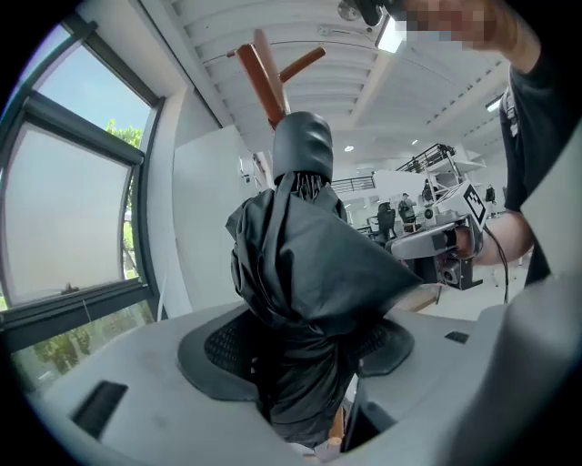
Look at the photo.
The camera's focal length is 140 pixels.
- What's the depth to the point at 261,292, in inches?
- Roughly 3.0 inches.
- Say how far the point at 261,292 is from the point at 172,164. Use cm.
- That's roughly 97.4 centimeters.
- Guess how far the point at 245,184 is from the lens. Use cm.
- Around 67.1 centimeters.
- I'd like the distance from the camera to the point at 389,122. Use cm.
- 174.7 centimeters.
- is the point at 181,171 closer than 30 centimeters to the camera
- Nope.
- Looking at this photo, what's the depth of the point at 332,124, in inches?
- It's roughly 71.7 inches from the lens.
